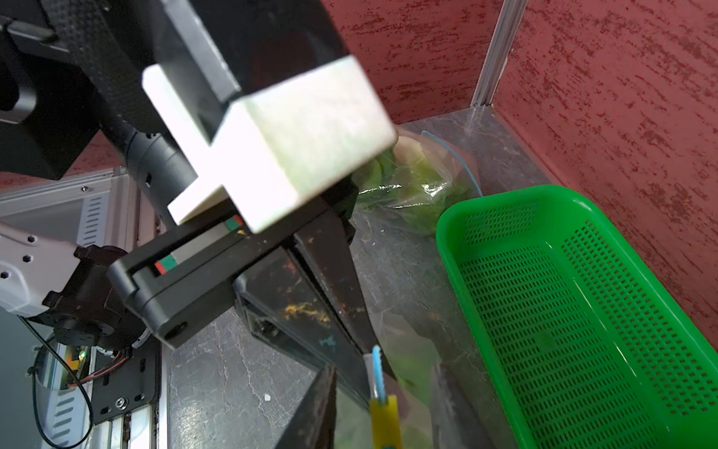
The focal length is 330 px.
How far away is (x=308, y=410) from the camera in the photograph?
7.9 centimetres

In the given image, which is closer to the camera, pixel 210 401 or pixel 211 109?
pixel 211 109

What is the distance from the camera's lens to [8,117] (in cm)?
14.2

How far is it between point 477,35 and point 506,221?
0.406 meters

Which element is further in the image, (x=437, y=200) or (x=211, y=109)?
(x=437, y=200)

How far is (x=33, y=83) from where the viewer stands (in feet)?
0.471

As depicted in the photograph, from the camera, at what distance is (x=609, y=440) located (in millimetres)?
403

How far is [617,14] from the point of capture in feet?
1.516

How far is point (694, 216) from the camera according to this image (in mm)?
444

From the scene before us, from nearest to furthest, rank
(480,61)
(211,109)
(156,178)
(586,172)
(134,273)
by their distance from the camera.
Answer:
(211,109) → (134,273) → (156,178) → (586,172) → (480,61)

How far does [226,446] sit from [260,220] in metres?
0.436

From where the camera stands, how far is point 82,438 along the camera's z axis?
0.409 metres

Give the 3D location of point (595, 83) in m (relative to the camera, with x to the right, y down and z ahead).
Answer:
(0.411, -0.228, 0.527)

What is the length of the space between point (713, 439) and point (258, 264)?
21.33 inches

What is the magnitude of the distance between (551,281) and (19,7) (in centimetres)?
60.6

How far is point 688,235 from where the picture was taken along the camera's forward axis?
458 millimetres

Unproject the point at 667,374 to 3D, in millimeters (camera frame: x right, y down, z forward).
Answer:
(396, 178, 406)
